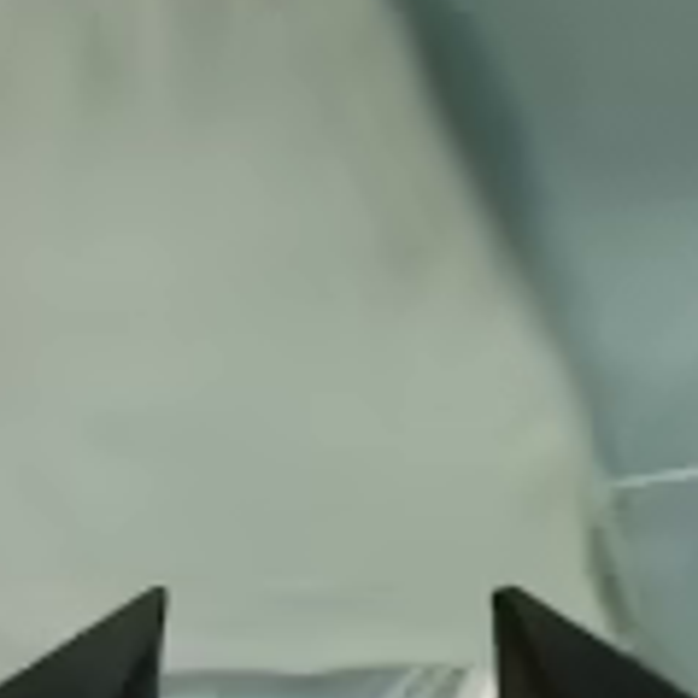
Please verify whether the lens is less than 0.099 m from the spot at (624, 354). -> nope
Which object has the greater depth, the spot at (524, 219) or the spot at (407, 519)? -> the spot at (407, 519)
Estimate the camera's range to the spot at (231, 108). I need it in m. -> around 0.244 m
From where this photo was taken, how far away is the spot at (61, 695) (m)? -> around 0.151 m
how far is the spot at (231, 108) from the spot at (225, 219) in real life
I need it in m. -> around 0.022 m
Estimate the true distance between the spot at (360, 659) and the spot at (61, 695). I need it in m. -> around 0.137 m
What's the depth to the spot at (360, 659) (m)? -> around 0.281 m
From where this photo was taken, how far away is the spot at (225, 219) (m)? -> around 0.254 m
